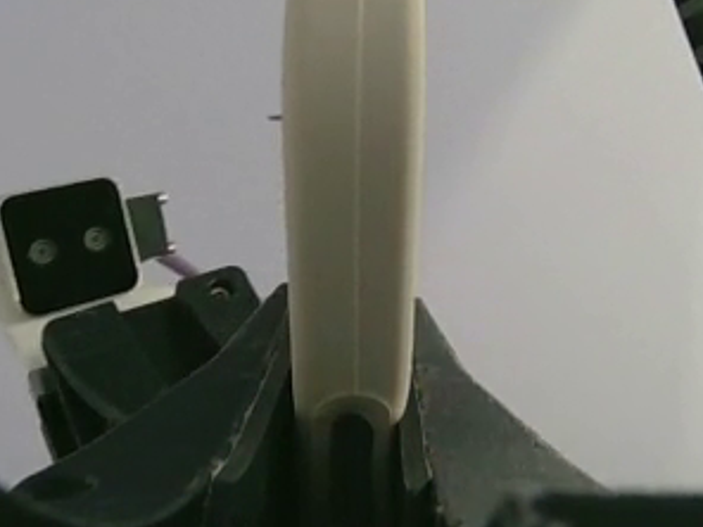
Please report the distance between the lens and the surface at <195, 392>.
Around 100 mm.
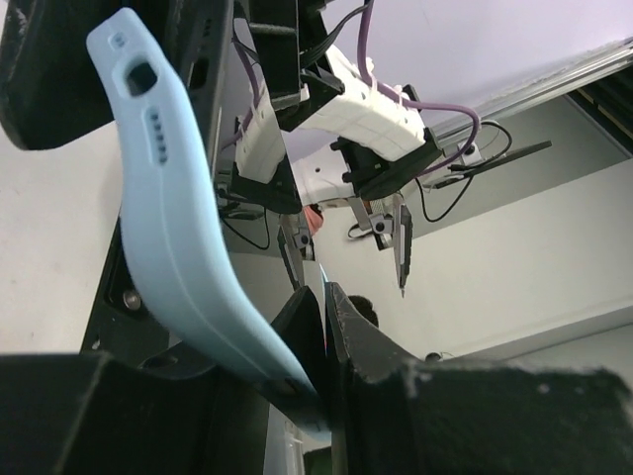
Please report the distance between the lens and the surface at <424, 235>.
Around 2856 mm.
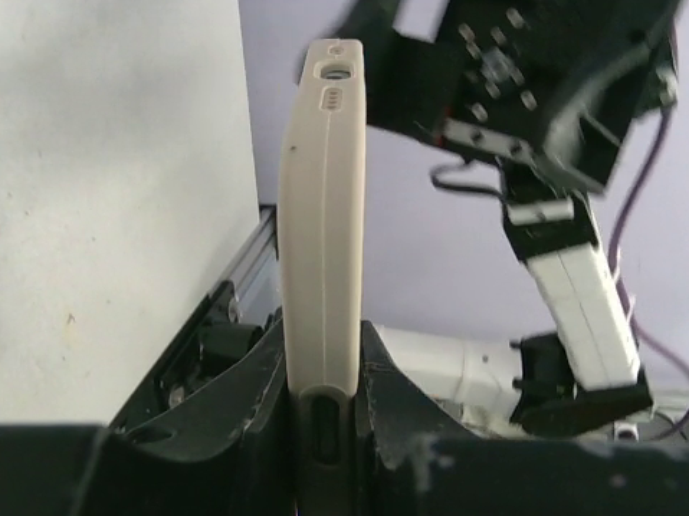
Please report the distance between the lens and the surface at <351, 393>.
Around 91 mm.
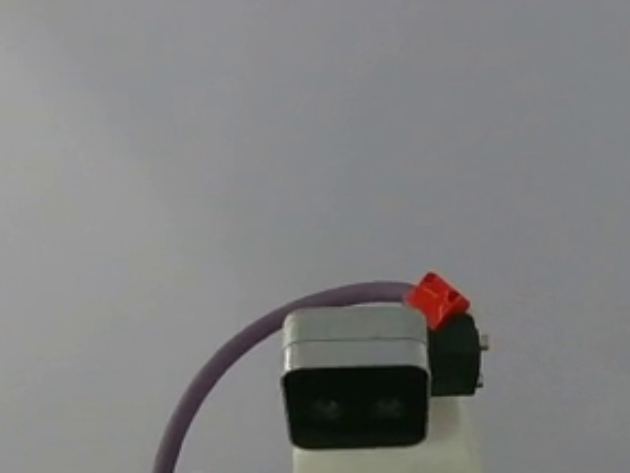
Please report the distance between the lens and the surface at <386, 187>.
Around 633 mm.
